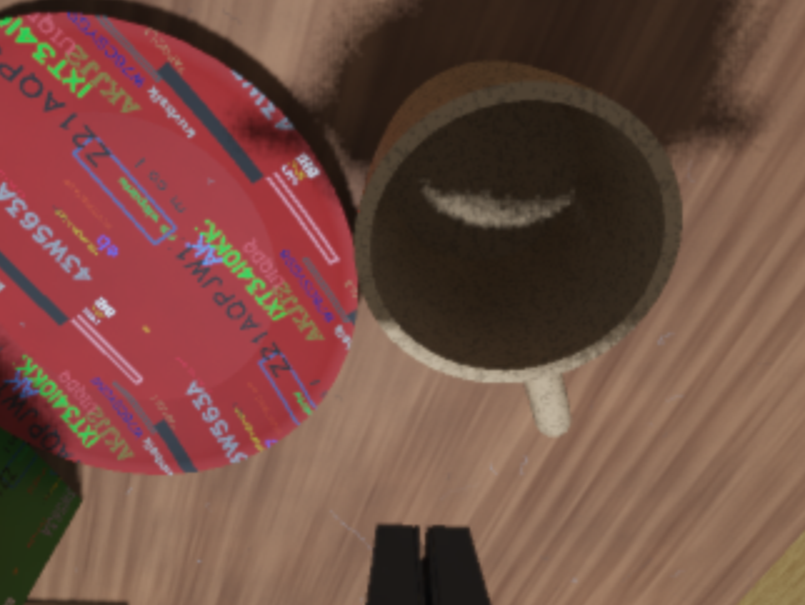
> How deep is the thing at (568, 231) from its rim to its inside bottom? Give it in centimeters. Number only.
6.0
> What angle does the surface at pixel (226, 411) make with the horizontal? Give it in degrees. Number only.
20
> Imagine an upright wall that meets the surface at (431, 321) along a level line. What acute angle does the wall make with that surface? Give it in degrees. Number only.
3
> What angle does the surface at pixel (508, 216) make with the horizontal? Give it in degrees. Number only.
0
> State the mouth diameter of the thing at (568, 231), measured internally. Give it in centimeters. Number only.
6.4
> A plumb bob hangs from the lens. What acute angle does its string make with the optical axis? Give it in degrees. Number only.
27
